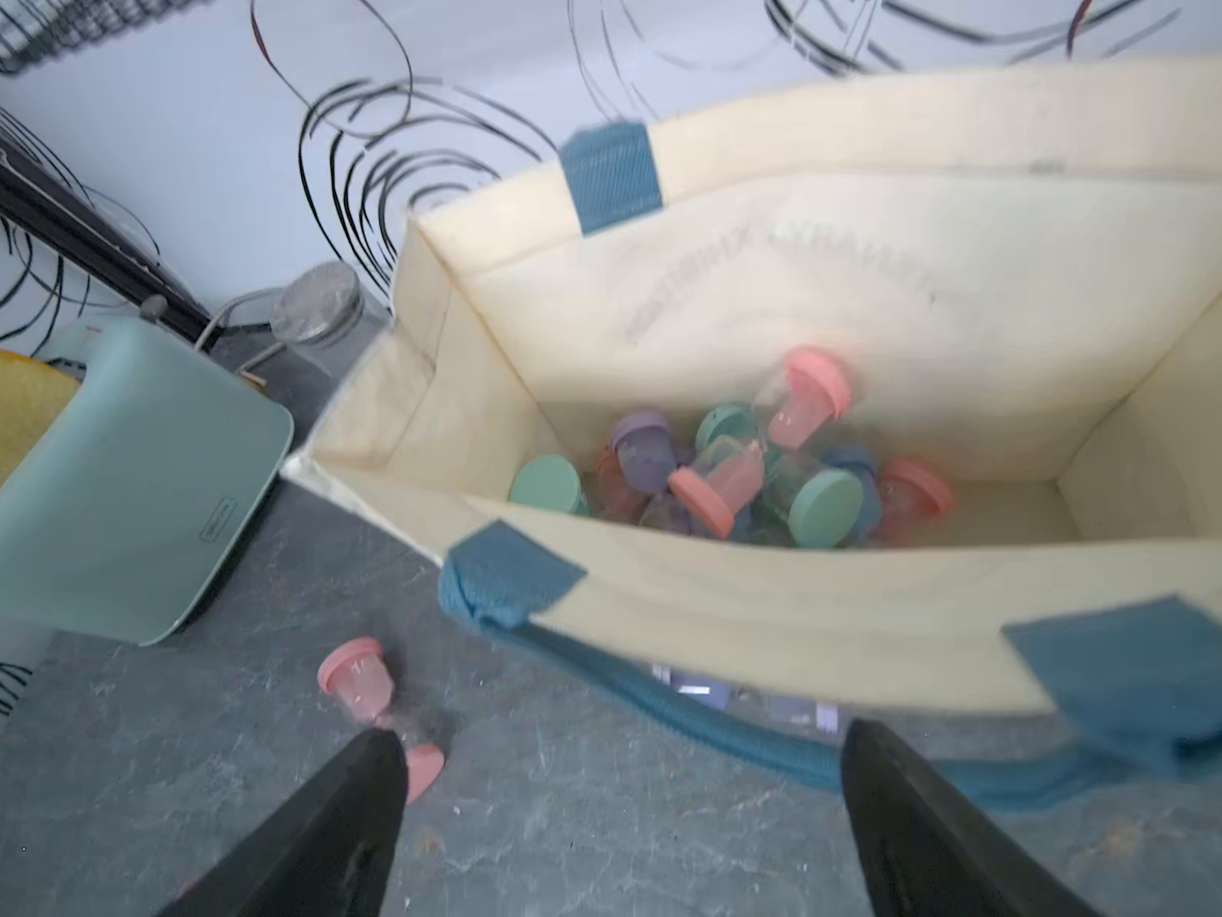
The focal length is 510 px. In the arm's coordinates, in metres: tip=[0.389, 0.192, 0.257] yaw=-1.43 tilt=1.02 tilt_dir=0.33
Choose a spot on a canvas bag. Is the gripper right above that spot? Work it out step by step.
Canvas bag: pixel (1068, 253)
Spot straight below the gripper: (747, 773)
Error right in the image ≈ 0.148 m
Error up in the image ≈ 0.152 m
Image right, in the arm's axes = (cos(yaw), sin(yaw)) = (cos(-1.43), sin(-1.43)) = (0.140, -0.990)
Image up, in the arm's axes = (-sin(yaw), cos(yaw)) = (0.990, 0.140)
Move = error right × image right + error up × image up = 0.148 × (0.140, -0.990) + 0.152 × (0.990, 0.140) = (0.171, -0.125) m
New position = tip + move = (0.389, 0.192) + (0.171, -0.125) = (0.560, 0.067) m
Length of the move = √(0.171² + (-0.125)²) = 0.212 m
Lined up (within 0.02 m)? 0.212 ≥ 0.02, so no
